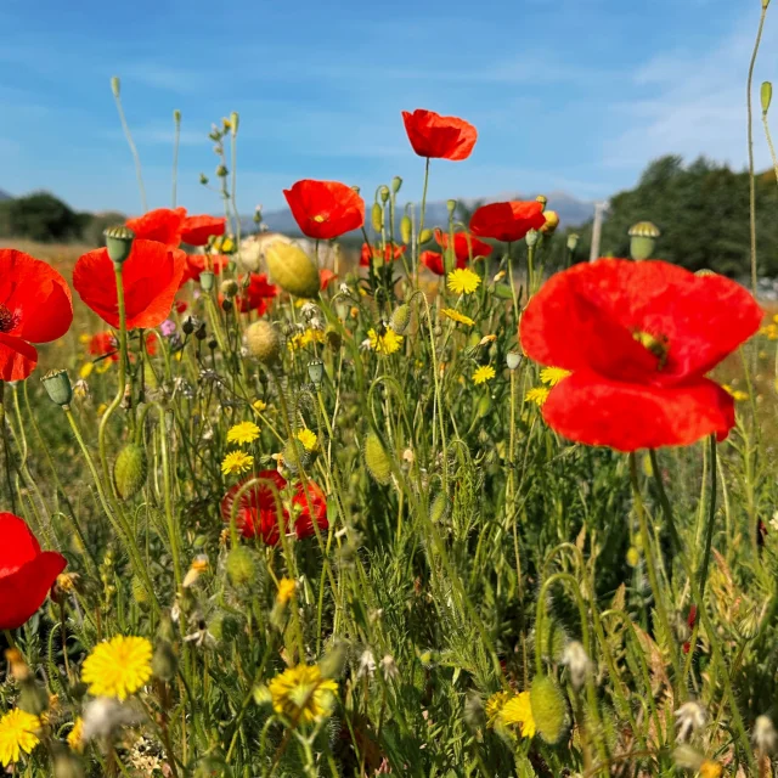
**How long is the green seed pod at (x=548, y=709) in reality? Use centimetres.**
2.2

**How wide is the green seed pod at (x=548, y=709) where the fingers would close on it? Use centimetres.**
1.1

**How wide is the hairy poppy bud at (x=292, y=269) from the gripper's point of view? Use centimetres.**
1.4

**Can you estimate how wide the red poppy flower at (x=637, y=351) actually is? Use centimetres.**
7.0

